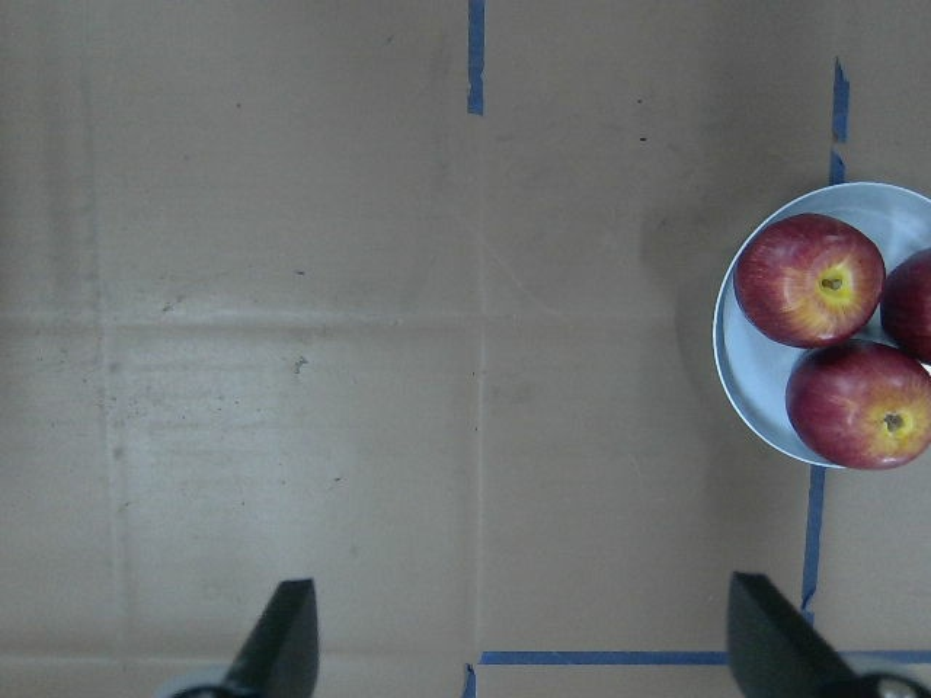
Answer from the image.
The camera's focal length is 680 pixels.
Operator: The plate near 890,214 or the apple near 809,275 — which is the hand nearer to?
Robot: Pretty sure it's the apple.
